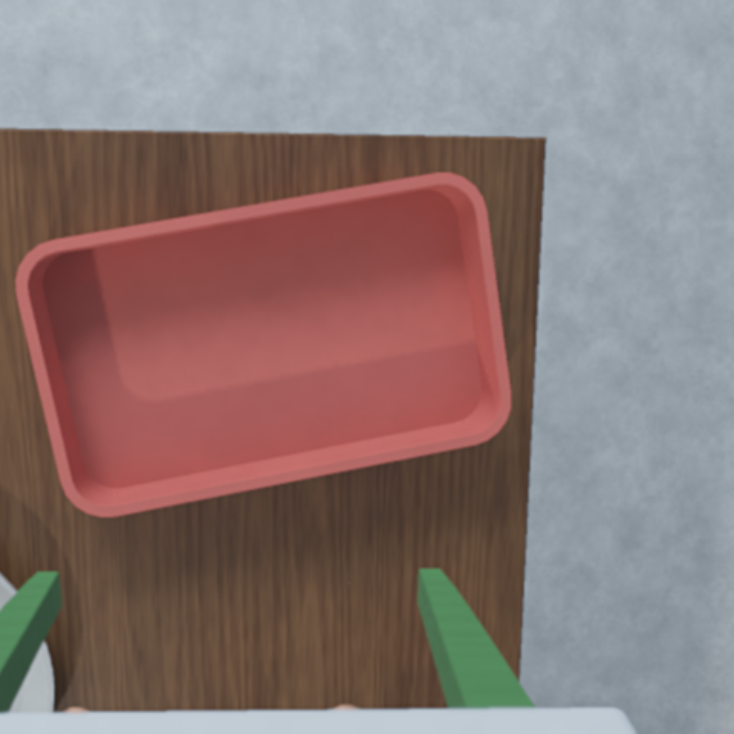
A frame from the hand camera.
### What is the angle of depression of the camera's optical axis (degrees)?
76°

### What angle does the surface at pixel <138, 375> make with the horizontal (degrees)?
0°

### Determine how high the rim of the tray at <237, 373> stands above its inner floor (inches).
1.3 in

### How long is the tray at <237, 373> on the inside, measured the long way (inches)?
9.9 in

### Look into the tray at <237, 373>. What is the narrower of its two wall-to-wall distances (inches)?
5.7 in

